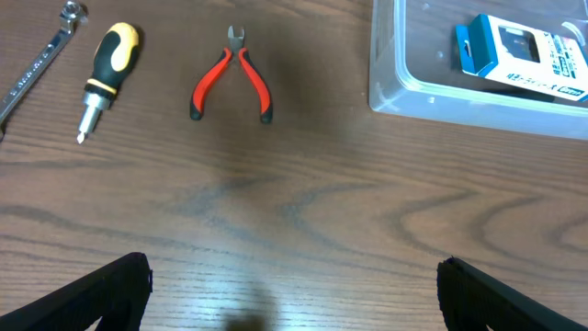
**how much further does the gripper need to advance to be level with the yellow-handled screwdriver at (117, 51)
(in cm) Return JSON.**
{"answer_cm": 22.0}

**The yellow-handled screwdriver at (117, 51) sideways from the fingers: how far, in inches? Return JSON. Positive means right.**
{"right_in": -6.5}

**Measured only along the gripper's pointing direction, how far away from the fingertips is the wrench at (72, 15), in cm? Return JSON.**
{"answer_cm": 25.5}

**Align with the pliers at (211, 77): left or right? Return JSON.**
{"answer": "left"}

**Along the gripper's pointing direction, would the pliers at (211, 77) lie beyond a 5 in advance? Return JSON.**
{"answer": true}

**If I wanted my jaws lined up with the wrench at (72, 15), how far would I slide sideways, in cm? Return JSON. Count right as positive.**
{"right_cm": -22.1}

